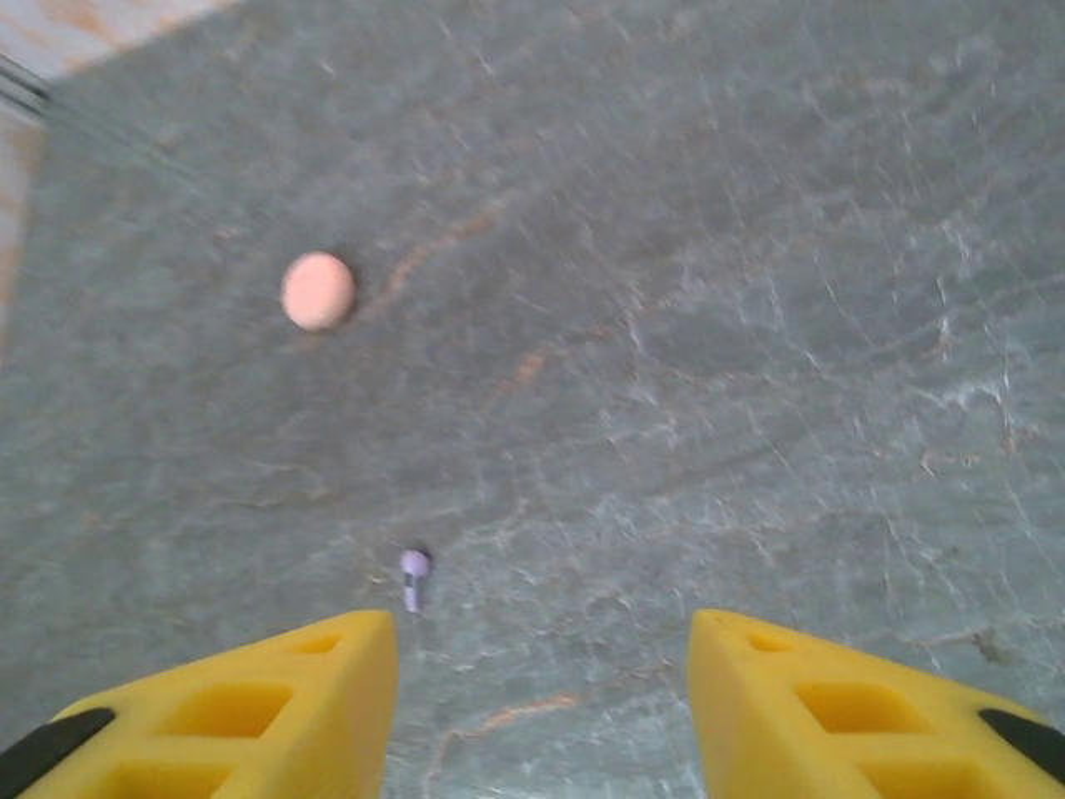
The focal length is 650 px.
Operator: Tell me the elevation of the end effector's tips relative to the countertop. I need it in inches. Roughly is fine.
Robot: 9 inches.
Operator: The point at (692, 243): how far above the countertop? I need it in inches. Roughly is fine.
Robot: 0 inches.
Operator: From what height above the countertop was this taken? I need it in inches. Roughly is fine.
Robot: 12 inches.
